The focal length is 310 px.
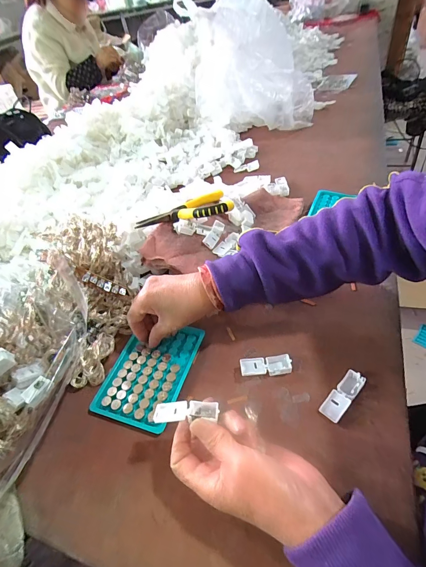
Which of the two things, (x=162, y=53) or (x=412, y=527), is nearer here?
(x=412, y=527)

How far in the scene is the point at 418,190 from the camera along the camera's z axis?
278mm

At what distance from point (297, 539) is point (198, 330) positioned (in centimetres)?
23.7

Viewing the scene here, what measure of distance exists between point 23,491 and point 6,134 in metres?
0.911

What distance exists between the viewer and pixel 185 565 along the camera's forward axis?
0.813ft

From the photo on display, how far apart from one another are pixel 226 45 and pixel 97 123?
0.385 m

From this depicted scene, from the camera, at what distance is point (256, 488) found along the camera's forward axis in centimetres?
21.8

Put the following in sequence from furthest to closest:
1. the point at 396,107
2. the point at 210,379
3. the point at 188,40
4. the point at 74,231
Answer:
the point at 396,107 > the point at 188,40 > the point at 74,231 > the point at 210,379

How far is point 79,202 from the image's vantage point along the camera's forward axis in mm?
626

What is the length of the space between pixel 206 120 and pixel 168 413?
76.0 cm

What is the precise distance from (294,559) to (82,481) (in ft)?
0.685

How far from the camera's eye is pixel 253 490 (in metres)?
0.217

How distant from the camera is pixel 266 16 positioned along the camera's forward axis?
2.197 ft

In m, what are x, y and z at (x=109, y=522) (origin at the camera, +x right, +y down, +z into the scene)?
(-0.091, 0.211, 0.275)

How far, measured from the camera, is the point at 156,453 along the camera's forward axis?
312mm

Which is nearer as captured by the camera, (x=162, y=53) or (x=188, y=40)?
(x=188, y=40)

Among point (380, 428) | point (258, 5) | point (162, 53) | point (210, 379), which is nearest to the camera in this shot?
point (380, 428)

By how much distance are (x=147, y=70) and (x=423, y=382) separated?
1.410 meters

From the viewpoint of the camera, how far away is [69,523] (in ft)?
0.918

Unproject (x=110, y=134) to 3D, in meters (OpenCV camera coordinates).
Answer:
(-0.278, -0.404, 0.845)

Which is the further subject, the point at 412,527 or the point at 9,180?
the point at 9,180

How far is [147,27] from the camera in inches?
66.51

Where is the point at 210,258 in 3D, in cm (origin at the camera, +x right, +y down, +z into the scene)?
(-0.4, -3.8, 46.8)
